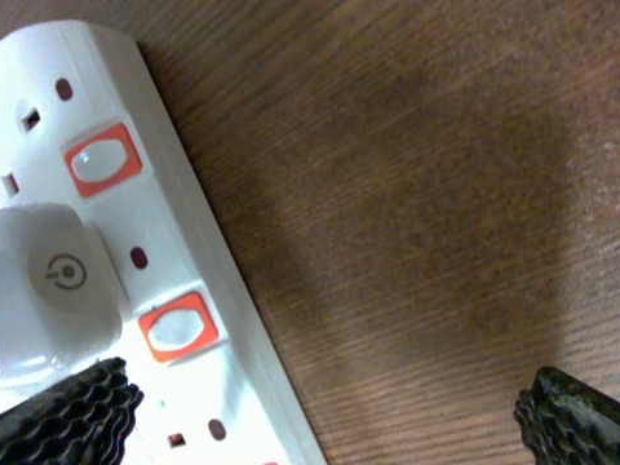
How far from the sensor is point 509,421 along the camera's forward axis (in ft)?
0.37

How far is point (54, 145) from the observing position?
13.3cm

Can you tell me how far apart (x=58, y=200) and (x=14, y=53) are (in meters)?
0.05

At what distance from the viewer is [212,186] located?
0.468 feet

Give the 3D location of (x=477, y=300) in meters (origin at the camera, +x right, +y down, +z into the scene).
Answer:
(0.045, 0.018, 0.111)

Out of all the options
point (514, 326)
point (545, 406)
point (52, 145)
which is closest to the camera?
point (545, 406)

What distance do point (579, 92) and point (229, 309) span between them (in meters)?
0.11

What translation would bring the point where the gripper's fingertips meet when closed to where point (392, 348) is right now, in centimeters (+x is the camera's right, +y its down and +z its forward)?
(1.9, 0.0, 2.9)

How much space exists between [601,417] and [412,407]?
6.3 cm

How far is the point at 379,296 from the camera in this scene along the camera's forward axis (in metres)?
0.12

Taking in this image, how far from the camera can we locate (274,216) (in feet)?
0.44

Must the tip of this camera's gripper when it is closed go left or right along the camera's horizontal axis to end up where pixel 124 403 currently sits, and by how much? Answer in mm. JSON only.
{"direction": "left", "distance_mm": 46}

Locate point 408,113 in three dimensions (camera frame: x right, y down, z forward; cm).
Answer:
(2.7, -3.2, 11.2)

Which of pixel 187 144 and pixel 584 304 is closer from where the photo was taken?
pixel 584 304

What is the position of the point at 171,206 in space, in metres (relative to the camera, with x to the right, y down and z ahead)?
(-0.040, -0.008, 0.125)

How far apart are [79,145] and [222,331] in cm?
7.1

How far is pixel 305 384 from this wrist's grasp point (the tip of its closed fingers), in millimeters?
47

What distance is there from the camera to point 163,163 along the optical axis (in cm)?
13.0

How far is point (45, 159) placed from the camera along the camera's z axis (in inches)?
5.33

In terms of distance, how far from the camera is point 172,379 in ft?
0.42

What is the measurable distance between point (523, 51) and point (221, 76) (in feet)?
0.29

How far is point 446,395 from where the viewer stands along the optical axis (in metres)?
0.12

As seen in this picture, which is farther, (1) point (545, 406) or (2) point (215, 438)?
(2) point (215, 438)

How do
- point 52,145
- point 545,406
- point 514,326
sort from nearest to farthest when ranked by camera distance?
1. point 545,406
2. point 514,326
3. point 52,145

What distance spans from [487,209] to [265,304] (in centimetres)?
7.6

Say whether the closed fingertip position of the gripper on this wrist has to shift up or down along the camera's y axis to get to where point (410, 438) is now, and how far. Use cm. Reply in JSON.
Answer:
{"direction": "down", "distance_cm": 2.8}

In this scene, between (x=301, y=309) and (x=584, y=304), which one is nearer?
(x=584, y=304)
